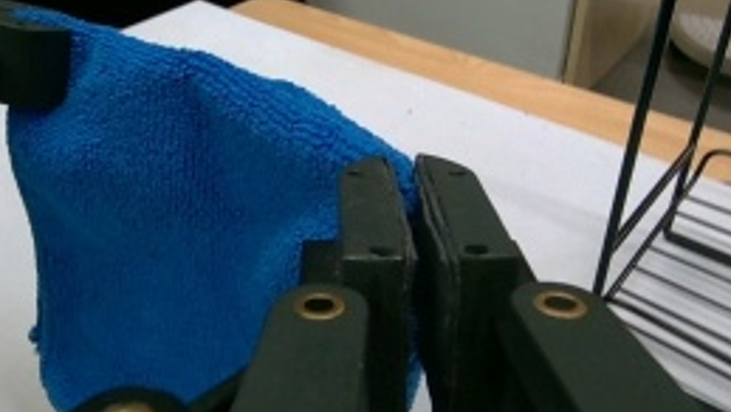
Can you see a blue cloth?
yep

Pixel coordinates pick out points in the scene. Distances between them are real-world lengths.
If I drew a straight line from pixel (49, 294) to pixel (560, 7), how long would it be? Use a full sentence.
Pixel (560, 7) lies at a distance from pixel (49, 294) of about 1.504 meters.

